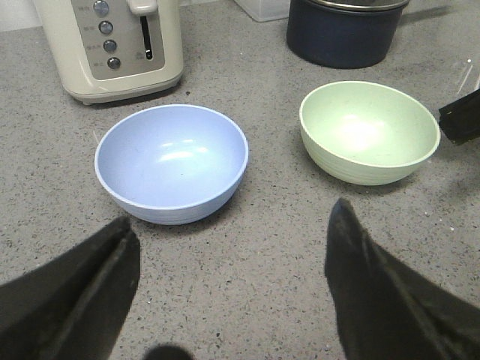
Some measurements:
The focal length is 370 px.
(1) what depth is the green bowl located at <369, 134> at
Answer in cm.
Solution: Roughly 41.7 centimetres from the viewpoint.
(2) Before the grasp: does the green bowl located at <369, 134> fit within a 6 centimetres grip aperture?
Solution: no
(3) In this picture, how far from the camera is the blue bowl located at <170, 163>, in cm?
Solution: 38.0 centimetres or so.
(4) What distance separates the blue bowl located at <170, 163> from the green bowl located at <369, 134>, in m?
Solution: About 0.223 metres apart.
